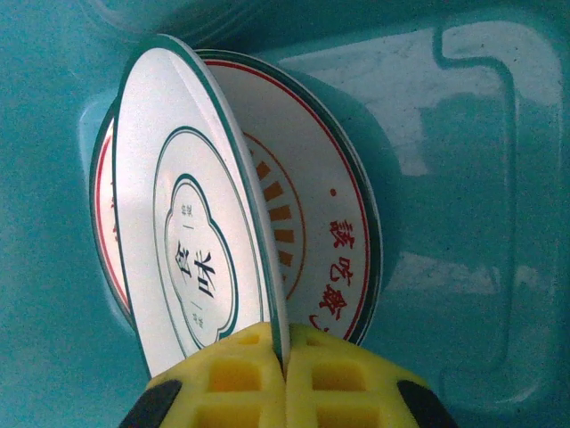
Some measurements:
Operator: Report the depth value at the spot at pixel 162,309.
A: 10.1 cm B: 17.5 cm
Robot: B
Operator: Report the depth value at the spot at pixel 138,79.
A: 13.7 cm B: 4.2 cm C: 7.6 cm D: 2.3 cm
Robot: A
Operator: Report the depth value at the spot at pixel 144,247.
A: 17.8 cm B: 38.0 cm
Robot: A
